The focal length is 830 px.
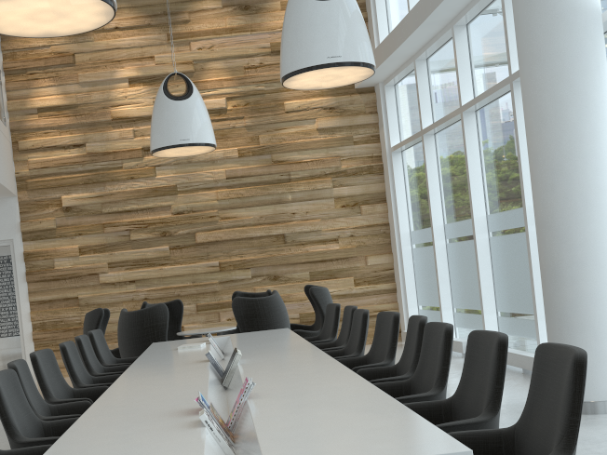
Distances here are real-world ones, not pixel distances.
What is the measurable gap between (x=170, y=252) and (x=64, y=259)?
1775mm

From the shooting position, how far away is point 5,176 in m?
12.4

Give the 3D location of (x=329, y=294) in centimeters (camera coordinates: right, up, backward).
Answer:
(34, -89, -1090)

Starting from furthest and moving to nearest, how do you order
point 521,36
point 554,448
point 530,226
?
point 530,226 > point 521,36 > point 554,448

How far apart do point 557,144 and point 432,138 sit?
18.5ft

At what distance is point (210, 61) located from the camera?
13.9 meters

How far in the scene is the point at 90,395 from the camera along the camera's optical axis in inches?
245

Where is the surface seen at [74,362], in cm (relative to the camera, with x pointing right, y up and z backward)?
(-191, -113, -675)

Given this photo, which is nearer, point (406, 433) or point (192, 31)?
point (406, 433)

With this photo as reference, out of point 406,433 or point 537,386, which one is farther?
point 537,386

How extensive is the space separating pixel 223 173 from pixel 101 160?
2.06 metres

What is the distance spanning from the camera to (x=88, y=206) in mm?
13665

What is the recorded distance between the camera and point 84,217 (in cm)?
1366

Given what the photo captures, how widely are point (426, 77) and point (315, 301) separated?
3.87 meters

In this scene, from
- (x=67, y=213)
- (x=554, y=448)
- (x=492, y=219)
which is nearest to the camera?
(x=554, y=448)

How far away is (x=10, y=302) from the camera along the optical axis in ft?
44.6

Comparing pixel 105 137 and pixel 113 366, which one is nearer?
pixel 113 366

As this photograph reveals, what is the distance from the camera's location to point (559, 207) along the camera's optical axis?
6.64m

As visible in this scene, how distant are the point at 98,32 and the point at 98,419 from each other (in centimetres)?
1105

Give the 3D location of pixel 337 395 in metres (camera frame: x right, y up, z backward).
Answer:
(0.16, -0.81, -3.94)

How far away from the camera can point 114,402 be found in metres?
4.47

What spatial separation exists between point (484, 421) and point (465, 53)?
7.82m

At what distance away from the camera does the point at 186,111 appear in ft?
34.9
